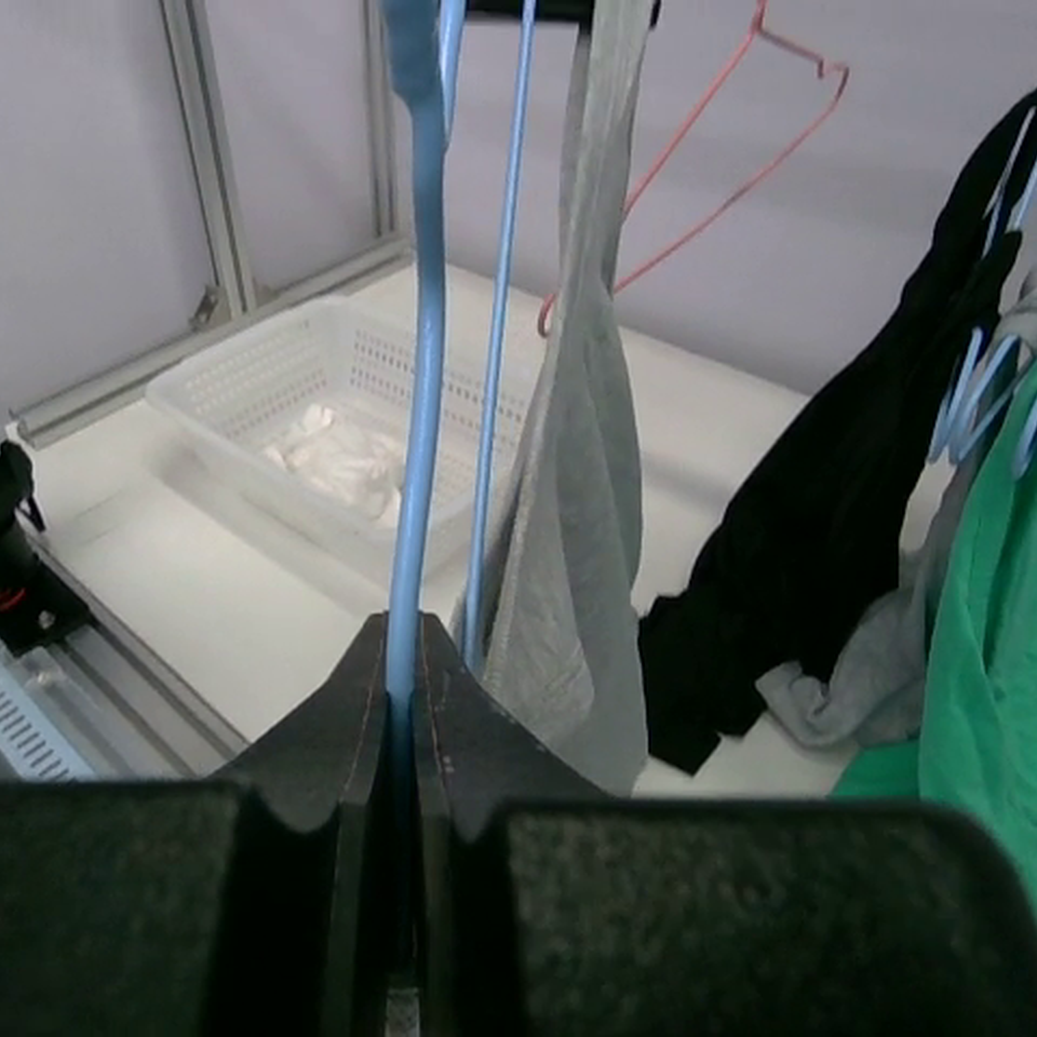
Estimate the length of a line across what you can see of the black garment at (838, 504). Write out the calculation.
True size ≈ 36.9 cm
Endpoints: (659, 756), (1016, 255)
Size in pixels = √((1016 − 659)² + (756 − 255)²) = 615 px
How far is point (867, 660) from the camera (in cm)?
57.1
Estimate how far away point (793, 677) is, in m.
0.608
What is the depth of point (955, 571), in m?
0.368
